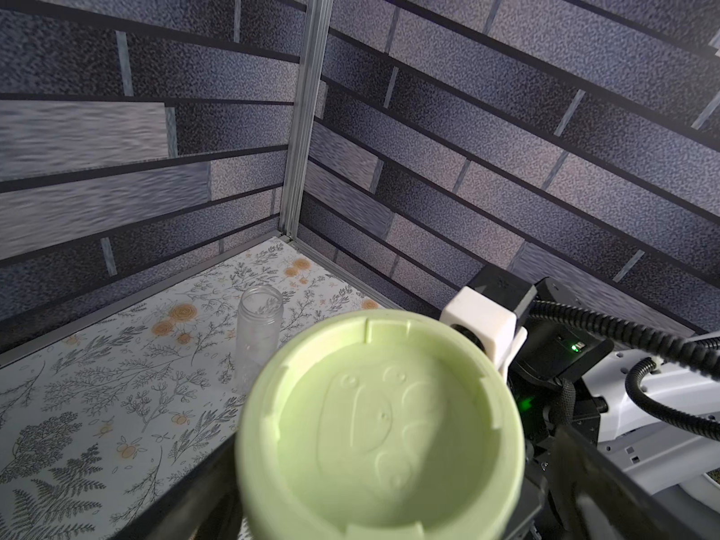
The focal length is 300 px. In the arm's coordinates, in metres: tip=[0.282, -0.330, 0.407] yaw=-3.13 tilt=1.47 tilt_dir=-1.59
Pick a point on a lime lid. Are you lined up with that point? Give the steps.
Lime lid: at (384, 431)
Going straight down, the gripper lands at: (400, 439)
Offset right in the image: about -0.008 m
Offset up in the image: about -0.006 m, ignoring height (the point only appears above the landing spot because of the viewpoint)
Image right, in the arm's axes = (cos(yaw), sin(yaw)) = (cos(-3.13), sin(-3.13)) = (-1.000, -0.012)
Image up, in the arm's axes = (-sin(yaw), cos(yaw)) = (0.012, -1.000)
Move = offset right * image right + offset up * image up = -0.008 * (-1.000, -0.012) + (-0.006) * (0.012, -1.000) = (0.008, 0.006) m
Target = tip + move = (0.282, -0.330) + (0.008, 0.006) = (0.290, -0.324) m
Distance to move = sqrt(0.008^2 + 0.006^2) = 0.010 m
Lined up (within 0.02 m)? 0.010 < 0.02, so yes
